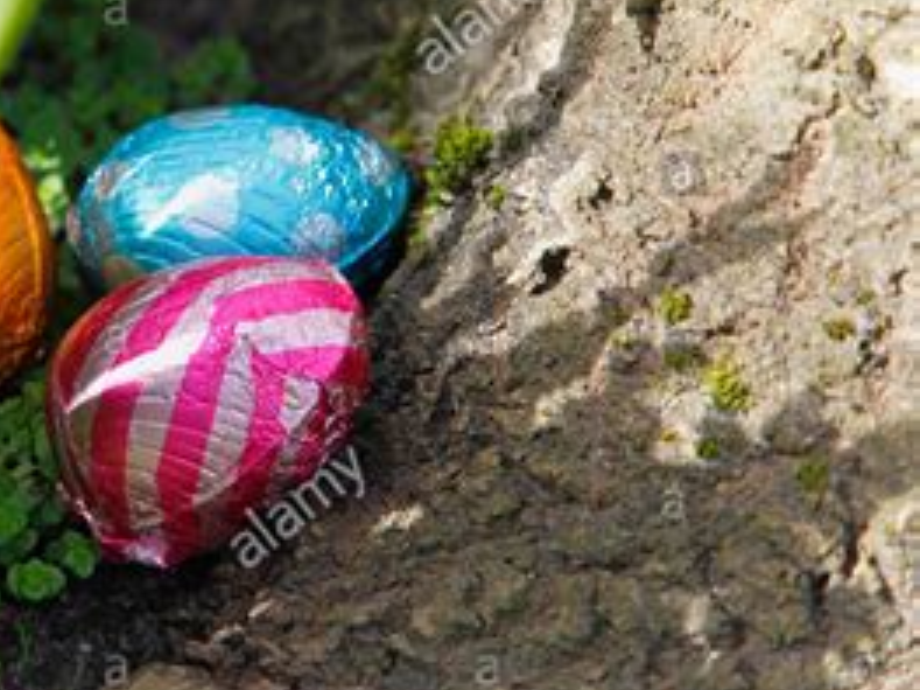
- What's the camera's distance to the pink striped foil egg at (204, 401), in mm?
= 399
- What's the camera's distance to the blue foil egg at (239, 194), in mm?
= 424
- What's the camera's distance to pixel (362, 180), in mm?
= 427
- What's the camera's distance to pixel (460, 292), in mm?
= 425
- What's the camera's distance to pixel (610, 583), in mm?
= 393
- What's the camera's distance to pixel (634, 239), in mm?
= 414
